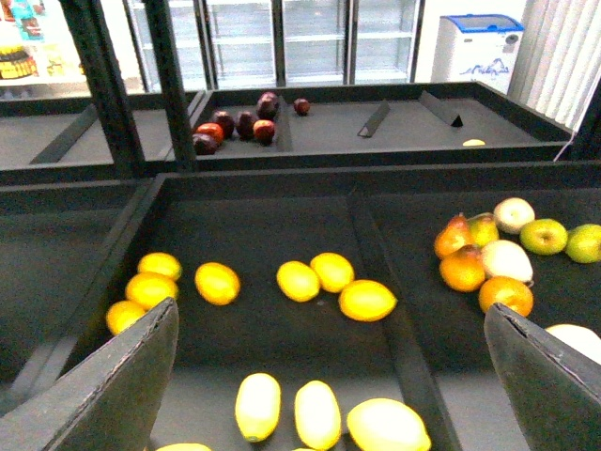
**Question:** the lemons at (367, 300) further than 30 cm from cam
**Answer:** yes

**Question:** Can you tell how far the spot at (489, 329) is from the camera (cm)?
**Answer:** 9.9

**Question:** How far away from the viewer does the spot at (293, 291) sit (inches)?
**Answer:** 26.3

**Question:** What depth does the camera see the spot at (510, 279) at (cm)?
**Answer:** 62.8

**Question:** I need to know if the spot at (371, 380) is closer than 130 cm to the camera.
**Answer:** yes

